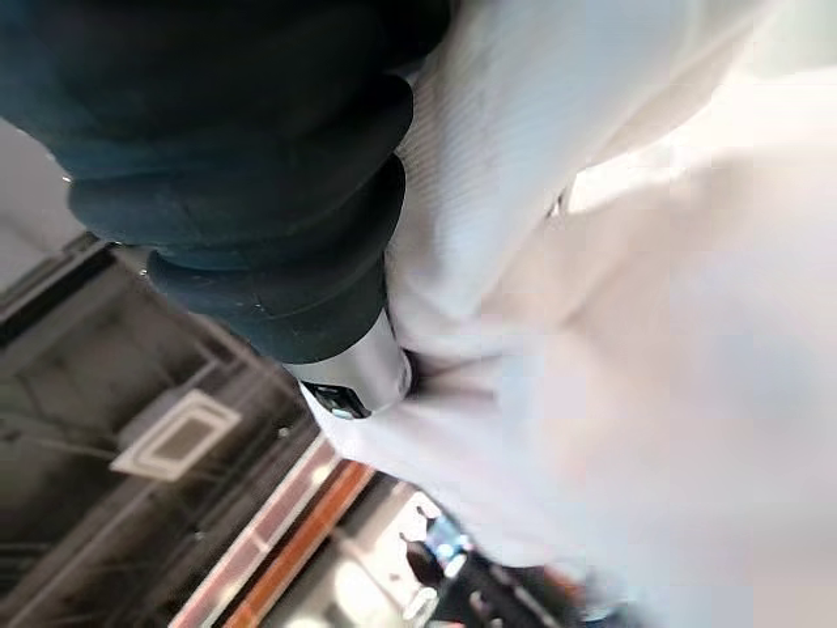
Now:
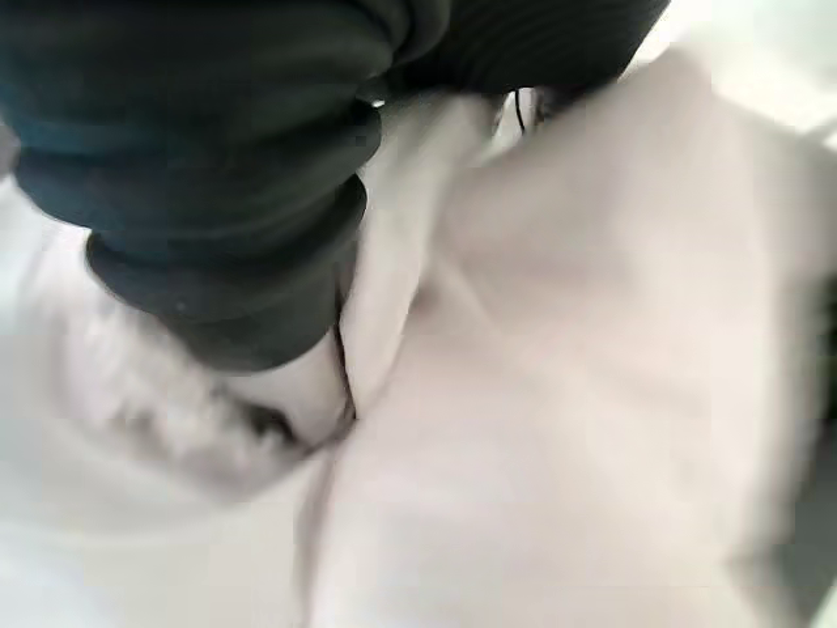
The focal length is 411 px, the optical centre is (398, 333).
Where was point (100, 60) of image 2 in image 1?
on the gripper
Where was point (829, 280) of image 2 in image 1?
out of view
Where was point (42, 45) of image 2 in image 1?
on the gripper
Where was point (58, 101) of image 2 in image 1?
on the gripper
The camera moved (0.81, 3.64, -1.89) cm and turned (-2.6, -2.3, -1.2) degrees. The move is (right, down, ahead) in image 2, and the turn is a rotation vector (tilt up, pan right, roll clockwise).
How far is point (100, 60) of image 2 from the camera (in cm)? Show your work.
In image 1: it moves with the camera, so can't triangulate
Depth: about 4.3 cm
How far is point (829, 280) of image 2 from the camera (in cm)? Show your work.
In image 1: out of view, so can't triangulate
Depth: about 15.0 cm
